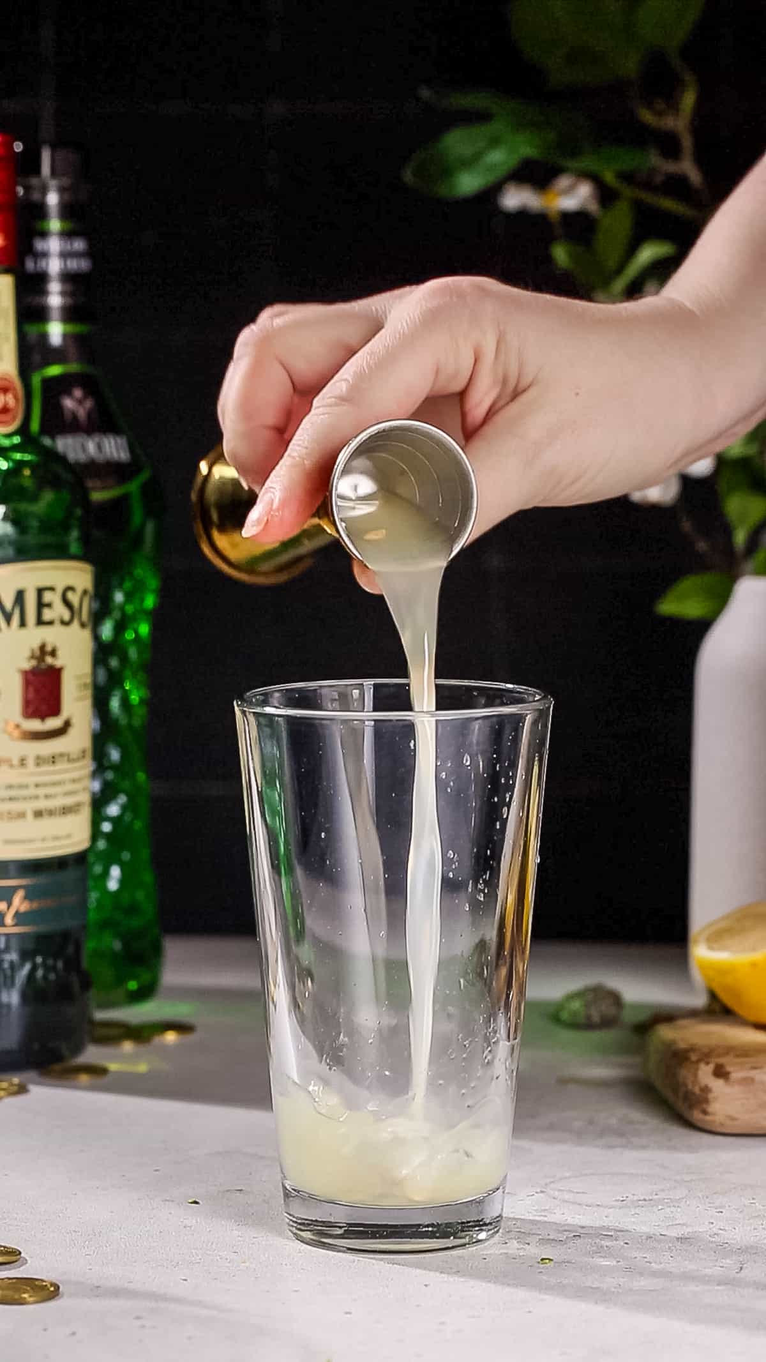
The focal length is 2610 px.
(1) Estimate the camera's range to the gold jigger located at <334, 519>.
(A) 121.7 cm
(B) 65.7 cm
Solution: (B) 65.7 cm
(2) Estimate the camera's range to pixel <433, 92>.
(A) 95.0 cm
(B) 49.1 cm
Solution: (A) 95.0 cm
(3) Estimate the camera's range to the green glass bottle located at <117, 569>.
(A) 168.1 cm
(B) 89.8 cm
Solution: (B) 89.8 cm
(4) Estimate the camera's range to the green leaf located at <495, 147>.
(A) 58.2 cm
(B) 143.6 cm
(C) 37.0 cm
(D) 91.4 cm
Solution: (D) 91.4 cm
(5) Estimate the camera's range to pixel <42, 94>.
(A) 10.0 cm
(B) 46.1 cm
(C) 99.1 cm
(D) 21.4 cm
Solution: (C) 99.1 cm
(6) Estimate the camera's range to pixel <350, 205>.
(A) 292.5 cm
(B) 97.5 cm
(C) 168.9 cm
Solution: (B) 97.5 cm
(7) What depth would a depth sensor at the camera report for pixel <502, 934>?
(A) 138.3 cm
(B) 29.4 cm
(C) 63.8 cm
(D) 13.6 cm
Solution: (C) 63.8 cm
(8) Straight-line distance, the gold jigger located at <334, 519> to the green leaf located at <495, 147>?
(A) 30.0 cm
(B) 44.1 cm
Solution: (A) 30.0 cm
